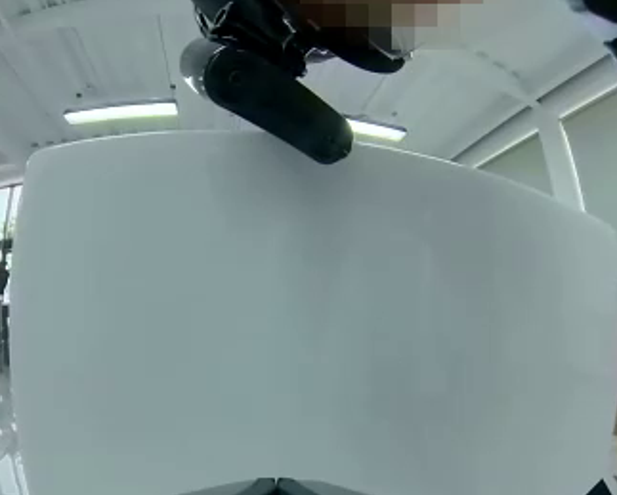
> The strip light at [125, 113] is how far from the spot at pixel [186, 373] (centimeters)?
326.7 cm
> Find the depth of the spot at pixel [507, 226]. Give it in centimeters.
Around 25.7 cm.
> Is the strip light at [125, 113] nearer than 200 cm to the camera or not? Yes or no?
no
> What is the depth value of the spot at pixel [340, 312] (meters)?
Roughly 0.205 m from the viewpoint.
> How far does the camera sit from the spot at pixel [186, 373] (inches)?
Its depth is about 6.8 in.
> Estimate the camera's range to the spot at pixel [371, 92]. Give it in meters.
About 3.106 m from the camera.
